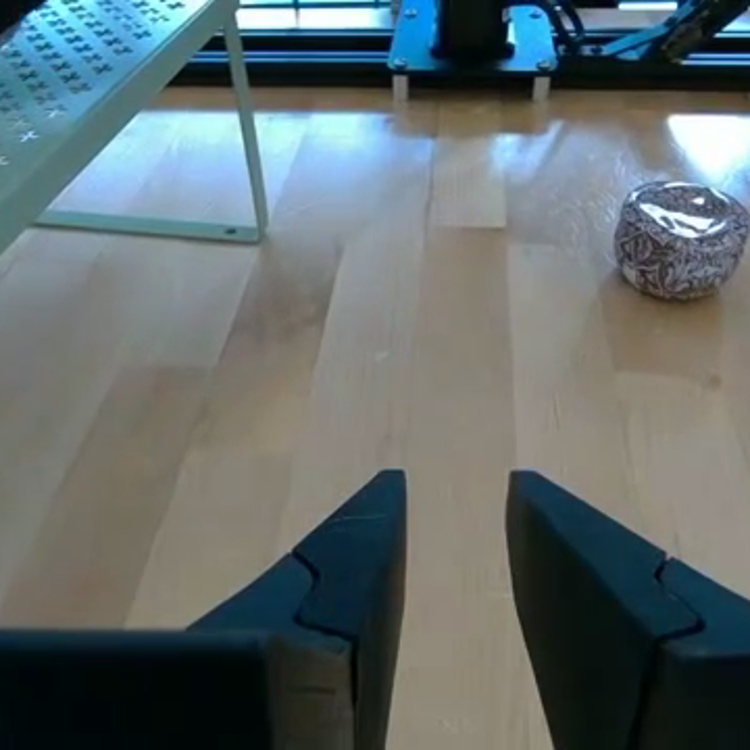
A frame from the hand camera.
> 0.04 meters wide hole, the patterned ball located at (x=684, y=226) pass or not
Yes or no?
no
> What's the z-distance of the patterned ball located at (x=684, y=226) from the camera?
321 millimeters
